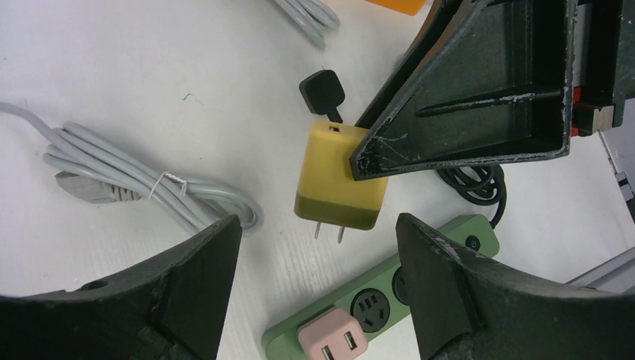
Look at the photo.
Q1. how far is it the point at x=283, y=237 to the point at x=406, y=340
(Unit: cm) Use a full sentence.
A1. From the point at x=283, y=237 to the point at x=406, y=340 it is 15.8 cm.

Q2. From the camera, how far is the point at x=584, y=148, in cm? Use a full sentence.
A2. The point at x=584, y=148 sits 42.8 cm from the camera.

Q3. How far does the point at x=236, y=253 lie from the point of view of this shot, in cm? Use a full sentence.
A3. From the viewpoint of this photo, the point at x=236, y=253 is 14.1 cm away.

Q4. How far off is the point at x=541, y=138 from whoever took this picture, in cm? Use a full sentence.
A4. Relative to the camera, the point at x=541, y=138 sits at a depth of 12.5 cm.

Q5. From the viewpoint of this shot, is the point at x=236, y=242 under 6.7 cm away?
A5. No.

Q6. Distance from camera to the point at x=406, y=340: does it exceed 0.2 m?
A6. Yes.

